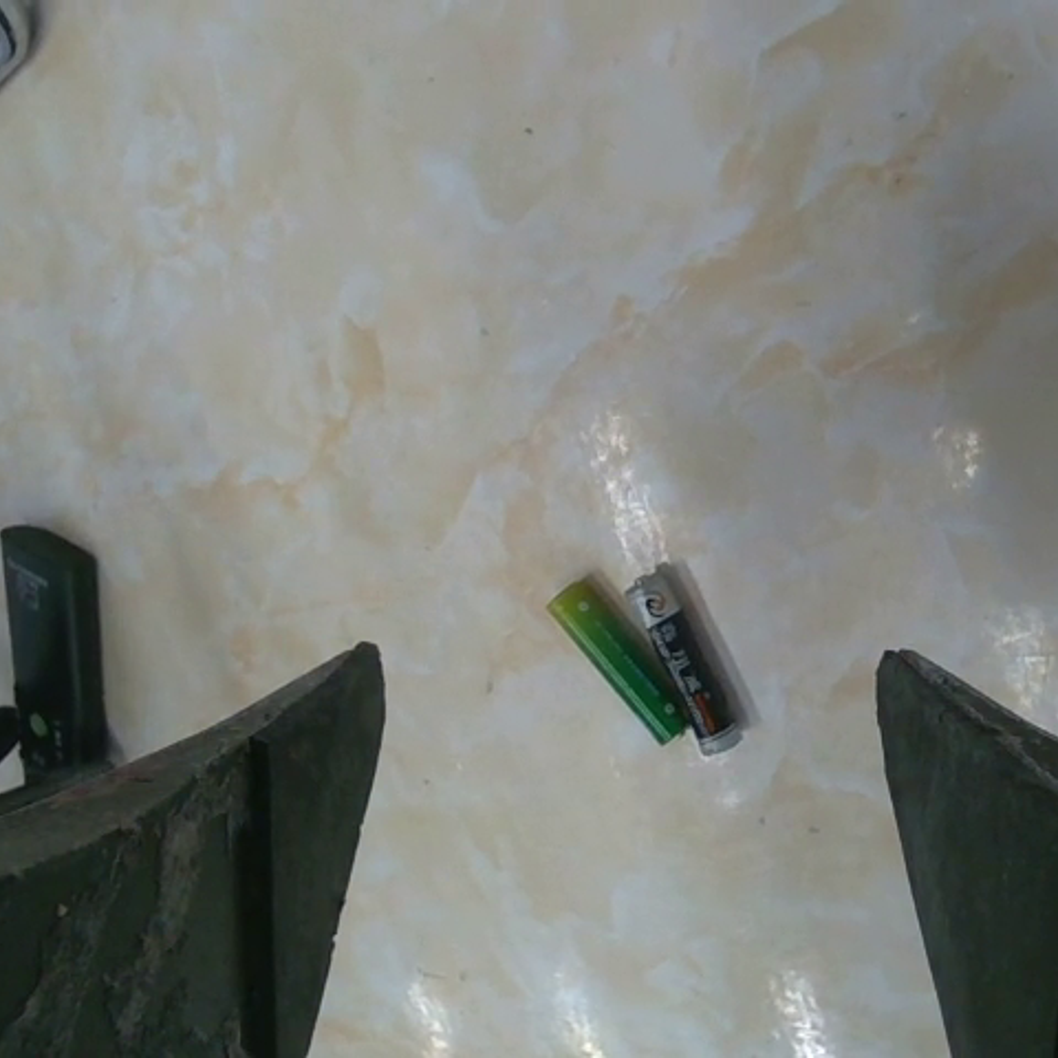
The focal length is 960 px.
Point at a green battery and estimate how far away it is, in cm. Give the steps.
Pixel: (609, 640)
Opposite edges: (564, 588), (682, 728)
Apparent size = sqrt((682 - 564)^2 + (728 - 588)^2) = 183 px
Actual size: about 4.3 cm
Distance from the camera = focal length * actual size / apparent size = 960 * 4.3 / 183 = 22.6 cm
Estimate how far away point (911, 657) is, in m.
0.137
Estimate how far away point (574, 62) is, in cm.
19.6
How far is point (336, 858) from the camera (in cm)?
12.5
